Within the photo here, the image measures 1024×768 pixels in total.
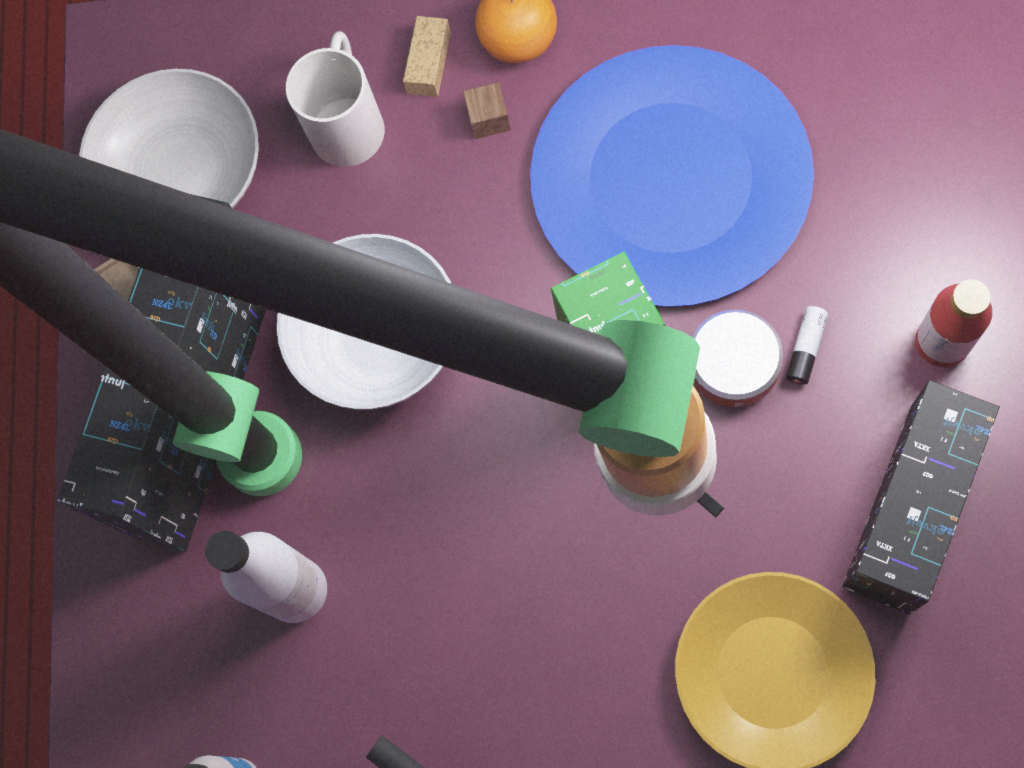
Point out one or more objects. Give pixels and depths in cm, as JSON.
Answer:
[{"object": "plate", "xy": [673, 172], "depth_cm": 140.9}, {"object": "can", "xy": [737, 358], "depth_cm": 132.2}]

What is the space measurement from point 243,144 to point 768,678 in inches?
28.12

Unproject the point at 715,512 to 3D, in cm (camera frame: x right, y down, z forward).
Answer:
(13.6, 8.6, 97.9)

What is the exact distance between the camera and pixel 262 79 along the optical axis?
4.858 ft

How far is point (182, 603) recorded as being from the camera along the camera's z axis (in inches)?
52.90

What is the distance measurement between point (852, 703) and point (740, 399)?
0.28 metres

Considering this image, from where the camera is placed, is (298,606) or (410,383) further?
(410,383)

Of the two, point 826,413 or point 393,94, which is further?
point 393,94

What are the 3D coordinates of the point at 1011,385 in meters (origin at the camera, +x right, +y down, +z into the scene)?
(0.453, 0.001, 1.328)

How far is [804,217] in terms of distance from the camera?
137.3cm

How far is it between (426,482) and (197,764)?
328 millimetres

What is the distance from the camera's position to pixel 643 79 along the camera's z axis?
143.0cm

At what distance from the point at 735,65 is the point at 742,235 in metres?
0.17

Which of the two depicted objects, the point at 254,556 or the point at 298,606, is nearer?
the point at 254,556

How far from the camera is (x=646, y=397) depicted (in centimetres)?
78.8

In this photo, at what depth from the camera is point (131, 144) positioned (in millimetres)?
1464

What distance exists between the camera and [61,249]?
86.3 cm

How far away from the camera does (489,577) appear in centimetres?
132.4
